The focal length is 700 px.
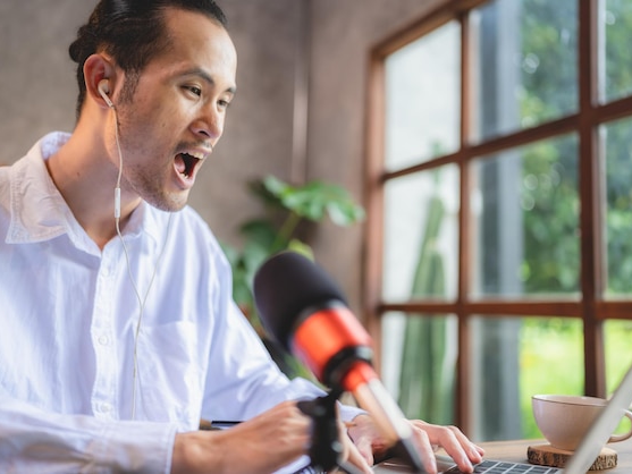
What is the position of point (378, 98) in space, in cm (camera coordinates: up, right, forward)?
(68, 31, 342)

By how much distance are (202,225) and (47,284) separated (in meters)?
0.41

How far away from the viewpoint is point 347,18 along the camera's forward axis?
3.63 m

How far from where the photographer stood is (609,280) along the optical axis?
7.15 feet

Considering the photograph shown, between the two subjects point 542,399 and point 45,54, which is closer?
point 542,399

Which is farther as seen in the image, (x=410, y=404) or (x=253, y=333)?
(x=410, y=404)

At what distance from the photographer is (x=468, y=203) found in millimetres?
2810

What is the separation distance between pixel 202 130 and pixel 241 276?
2252 millimetres

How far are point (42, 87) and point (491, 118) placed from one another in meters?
2.21

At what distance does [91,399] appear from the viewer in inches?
45.0

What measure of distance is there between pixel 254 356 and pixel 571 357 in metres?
1.58

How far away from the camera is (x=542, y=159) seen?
106 inches

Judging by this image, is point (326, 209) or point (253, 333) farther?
point (326, 209)

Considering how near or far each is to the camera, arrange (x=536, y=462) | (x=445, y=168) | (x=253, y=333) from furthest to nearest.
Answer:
(x=445, y=168), (x=253, y=333), (x=536, y=462)

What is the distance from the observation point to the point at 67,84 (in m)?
3.51

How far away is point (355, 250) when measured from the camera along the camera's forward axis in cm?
347

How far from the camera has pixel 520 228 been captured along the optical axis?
2.99 meters

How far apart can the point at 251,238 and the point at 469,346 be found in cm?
136

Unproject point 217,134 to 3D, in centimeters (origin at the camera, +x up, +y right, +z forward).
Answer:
(17, -17, 118)

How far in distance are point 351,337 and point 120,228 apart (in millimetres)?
823

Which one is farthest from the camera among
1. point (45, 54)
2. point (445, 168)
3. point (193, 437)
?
point (45, 54)

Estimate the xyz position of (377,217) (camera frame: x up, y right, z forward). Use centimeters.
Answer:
(10, 30, 337)

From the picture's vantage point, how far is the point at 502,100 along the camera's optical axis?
2985 mm
